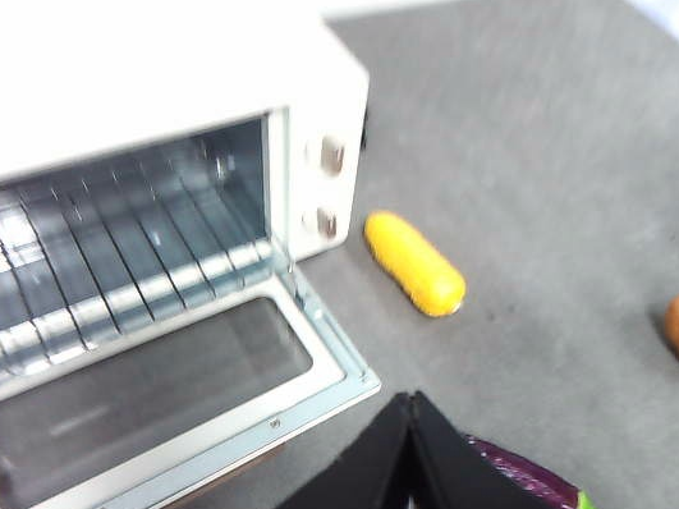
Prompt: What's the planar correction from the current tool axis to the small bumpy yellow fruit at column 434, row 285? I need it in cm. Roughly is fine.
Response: right by 2 cm / down by 11 cm

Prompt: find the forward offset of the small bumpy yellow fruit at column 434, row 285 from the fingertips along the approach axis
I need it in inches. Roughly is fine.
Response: about 16 in

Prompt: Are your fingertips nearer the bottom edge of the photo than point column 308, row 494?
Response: no

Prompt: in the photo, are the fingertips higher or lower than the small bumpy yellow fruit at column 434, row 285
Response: lower

